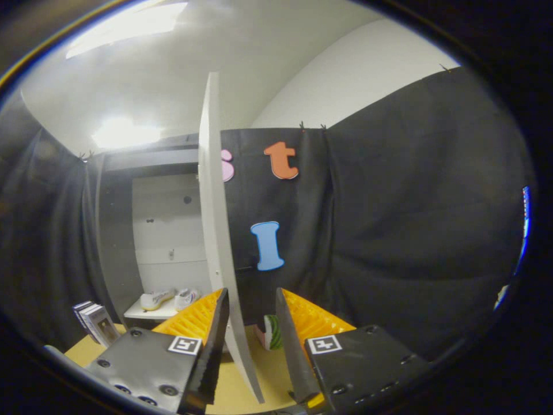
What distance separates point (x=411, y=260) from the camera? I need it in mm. About 616mm.
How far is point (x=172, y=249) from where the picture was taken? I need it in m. About 0.707m.
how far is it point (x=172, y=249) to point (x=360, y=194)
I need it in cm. About 94.7cm.
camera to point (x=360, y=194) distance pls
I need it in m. About 0.910m.
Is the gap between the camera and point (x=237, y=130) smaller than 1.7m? Yes.
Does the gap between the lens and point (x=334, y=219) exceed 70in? No.
